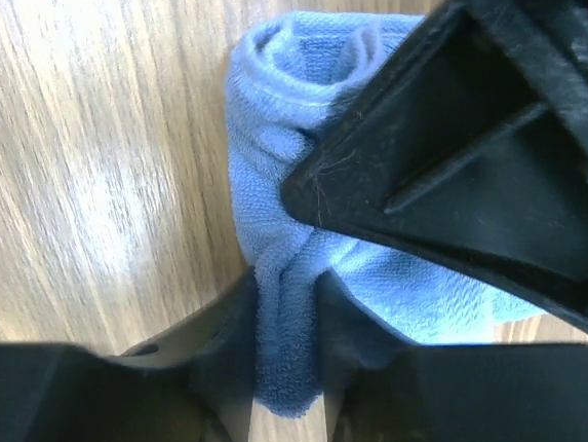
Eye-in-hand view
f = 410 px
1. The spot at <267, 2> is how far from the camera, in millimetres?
125 mm.
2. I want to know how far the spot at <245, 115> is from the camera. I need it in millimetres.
121 mm.
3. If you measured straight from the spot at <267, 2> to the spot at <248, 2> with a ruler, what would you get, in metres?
0.006 m.
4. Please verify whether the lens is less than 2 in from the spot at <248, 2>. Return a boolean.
False
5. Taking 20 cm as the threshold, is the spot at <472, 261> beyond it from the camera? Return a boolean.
False
